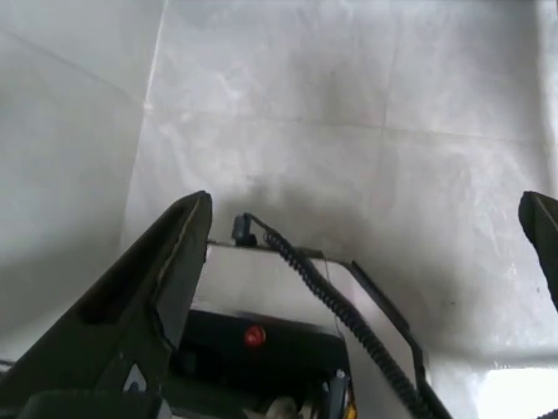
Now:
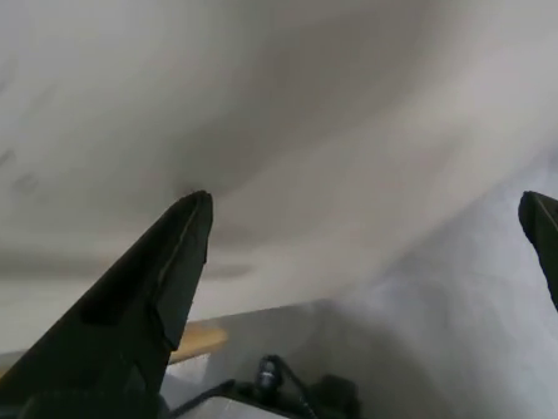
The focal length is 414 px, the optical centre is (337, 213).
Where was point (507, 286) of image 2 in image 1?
[515, 144]
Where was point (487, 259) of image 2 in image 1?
[495, 123]
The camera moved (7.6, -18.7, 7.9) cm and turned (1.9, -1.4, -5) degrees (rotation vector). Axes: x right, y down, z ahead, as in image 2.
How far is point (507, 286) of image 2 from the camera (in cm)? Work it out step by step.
Same point in image 1: (515, 144)
Lens distortion: small
With the camera's turn undone = (515, 144) rotated by (-1.9, 1.4, 5) degrees = (531, 174)
Shift in y = 174 - 286 = -112 px
Pixels from centre = 174 - 213 = -39 px
Depth = (focal length * move down - pixels from centre * move ahead) / shift = (414 * (-18.7) - (-39) * 7.9) / (-112) = (-7741.8 - (-308.1)) / (-112) = -7433.7 / (-112) = 66.4 cm
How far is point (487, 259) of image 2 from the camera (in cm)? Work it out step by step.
Same point in image 1: (495, 123)
Lens distortion: small
With the camera's turn undone = (495, 123) rotated by (-1.9, 1.4, 5) degrees = (512, 151)
Shift in y = 151 - 259 = -108 px
Pixels from centre = 151 - 213 = -62 px
Depth = (focal length * move down - pixels from centre * move ahead) / shift = (414 * (-18.7) - (-62) * 7.9) / (-108) = (-7741.8 - (-489.8)) / (-108) = -7252 / (-108) = 67.1 cm
